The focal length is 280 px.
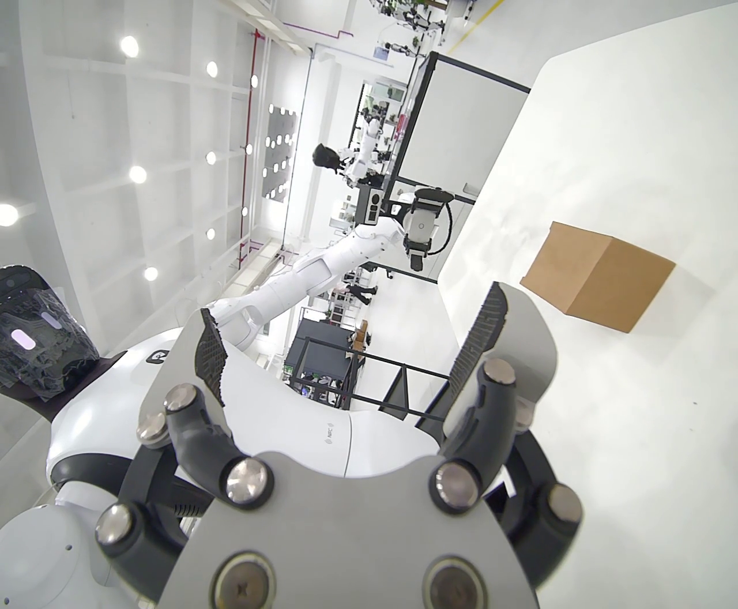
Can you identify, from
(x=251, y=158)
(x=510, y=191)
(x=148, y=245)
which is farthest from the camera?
(x=251, y=158)

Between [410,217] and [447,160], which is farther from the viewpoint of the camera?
[447,160]

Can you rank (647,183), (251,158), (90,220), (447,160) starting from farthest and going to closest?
(251,158) > (90,220) > (447,160) > (647,183)

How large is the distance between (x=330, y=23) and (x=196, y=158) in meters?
3.931

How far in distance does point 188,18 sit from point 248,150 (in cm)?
233.3

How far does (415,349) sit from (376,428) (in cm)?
298.0

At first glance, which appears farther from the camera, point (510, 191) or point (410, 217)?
point (510, 191)

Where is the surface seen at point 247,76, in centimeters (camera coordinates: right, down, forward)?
(-216.4, -448.4, 528.7)

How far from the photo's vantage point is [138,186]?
12.973ft

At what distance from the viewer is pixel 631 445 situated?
0.756ft

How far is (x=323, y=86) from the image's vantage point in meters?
5.532

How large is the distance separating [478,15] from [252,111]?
14.552 ft

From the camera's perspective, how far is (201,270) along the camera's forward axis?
5606 millimetres

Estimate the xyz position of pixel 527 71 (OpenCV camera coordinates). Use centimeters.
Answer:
(137.5, -181.7, 201.2)

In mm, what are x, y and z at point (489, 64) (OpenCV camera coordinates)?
(1464, -2558, 2784)

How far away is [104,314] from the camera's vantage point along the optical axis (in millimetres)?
4179

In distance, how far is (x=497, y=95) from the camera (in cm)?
81.2

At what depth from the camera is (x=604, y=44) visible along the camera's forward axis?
0.376m

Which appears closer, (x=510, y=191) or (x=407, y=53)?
(x=510, y=191)

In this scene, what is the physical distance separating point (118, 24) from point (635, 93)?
525.0 cm

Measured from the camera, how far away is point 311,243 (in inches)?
248.02

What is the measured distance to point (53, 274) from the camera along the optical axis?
3.443 meters

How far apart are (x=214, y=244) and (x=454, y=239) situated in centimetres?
586.1
